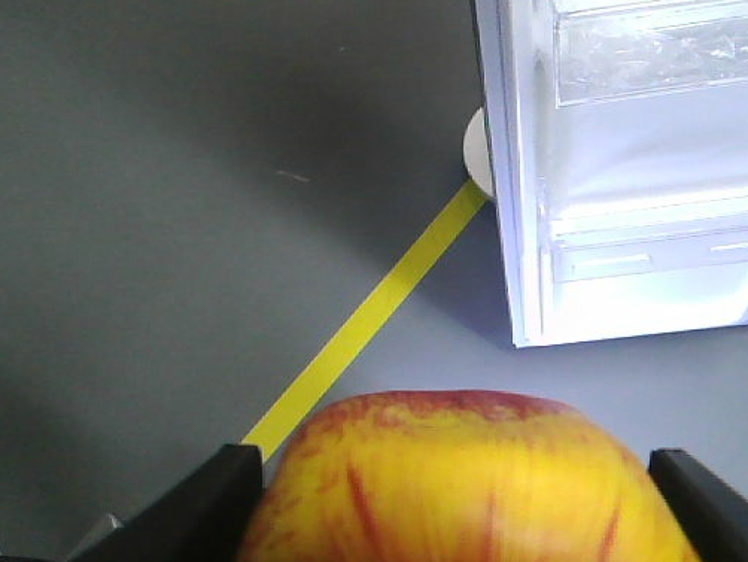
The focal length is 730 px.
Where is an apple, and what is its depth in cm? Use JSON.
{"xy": [465, 541], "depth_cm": 8.3}
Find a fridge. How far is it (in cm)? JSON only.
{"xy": [710, 146], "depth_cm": 67.8}
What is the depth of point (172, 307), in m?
1.256
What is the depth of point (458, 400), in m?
0.107
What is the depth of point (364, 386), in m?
1.156
